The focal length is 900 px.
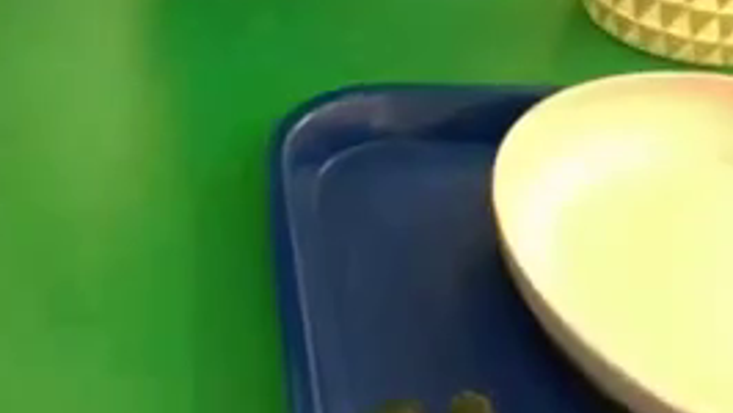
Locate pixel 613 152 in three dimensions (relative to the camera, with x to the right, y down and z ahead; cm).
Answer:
(11.1, -2.3, 40.7)

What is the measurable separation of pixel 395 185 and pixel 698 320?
0.14 meters

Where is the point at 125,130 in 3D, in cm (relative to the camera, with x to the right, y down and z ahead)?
(-11.0, -3.4, 41.3)

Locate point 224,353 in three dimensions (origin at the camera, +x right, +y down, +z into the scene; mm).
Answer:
(-50, 53, 314)

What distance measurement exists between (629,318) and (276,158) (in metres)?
0.15

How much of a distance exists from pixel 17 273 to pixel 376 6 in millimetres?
282

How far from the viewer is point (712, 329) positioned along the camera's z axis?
1.112 ft

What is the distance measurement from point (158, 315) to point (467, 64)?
0.24m

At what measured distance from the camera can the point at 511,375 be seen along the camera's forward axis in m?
0.32

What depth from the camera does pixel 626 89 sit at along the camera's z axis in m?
0.41

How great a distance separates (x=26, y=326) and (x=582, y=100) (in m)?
0.25

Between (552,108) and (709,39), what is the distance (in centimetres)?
16.9

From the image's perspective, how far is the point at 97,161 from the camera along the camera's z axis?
0.39 metres

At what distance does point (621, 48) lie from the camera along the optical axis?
0.53 metres

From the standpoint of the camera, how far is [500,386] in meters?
0.31

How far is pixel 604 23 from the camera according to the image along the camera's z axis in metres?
0.54

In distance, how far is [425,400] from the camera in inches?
11.99

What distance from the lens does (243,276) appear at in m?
0.35
